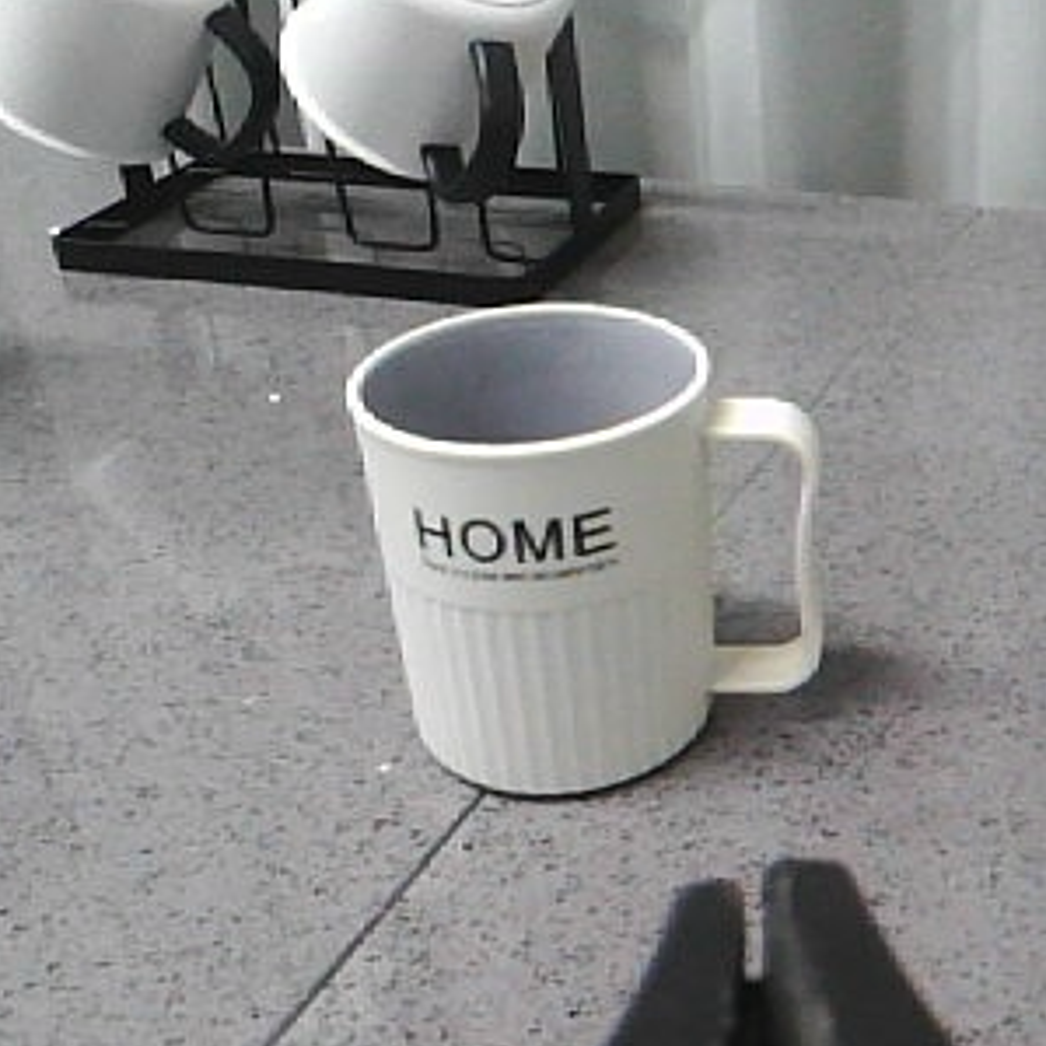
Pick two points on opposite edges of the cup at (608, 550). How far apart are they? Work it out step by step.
Real span ≈ 11.5 cm
Edge pixels: (556, 305), (654, 763)
Apparent span = √((654 − 556)² + (763 − 305)²) = 468 px
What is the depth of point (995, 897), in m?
0.380
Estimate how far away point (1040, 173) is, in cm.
77.4
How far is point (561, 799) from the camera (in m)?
0.414
